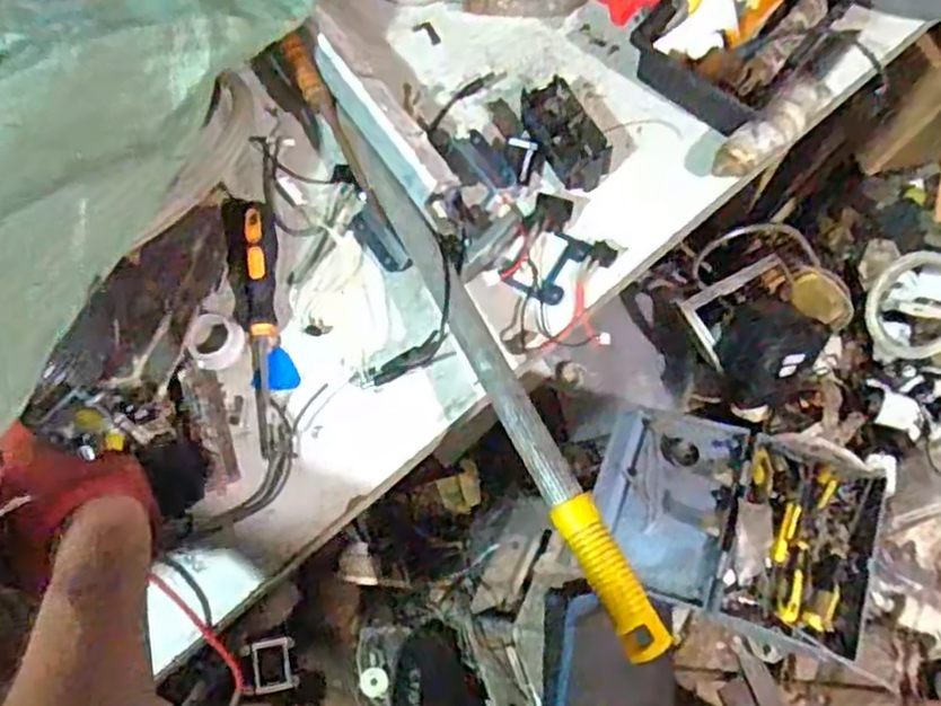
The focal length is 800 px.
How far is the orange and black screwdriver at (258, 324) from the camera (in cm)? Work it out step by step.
Edges: (237, 199), (269, 456)
True size parallel to the image plane ~ 20.3 cm
Size in the image = sqrt((269 - 237)**2 + (456 - 199)**2) = 259 px
Depth = focal length * true size / size in the image = 800 * 20.3 / 259 = 62.7 cm
